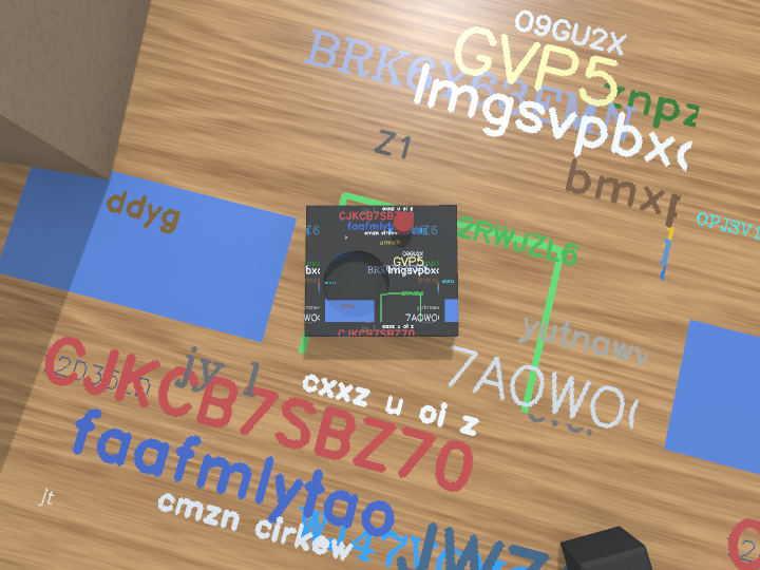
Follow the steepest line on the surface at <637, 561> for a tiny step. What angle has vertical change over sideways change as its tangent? 0°
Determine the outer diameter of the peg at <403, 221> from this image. 9 mm
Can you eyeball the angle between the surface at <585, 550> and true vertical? 0°
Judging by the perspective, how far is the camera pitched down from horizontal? 84°
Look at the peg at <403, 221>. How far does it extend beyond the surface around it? 8 mm
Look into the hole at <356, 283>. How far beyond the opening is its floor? 6 mm
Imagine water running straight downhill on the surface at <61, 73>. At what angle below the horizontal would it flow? 90°
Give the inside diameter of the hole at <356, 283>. 30 mm
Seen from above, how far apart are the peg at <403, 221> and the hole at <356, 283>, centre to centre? 34 mm
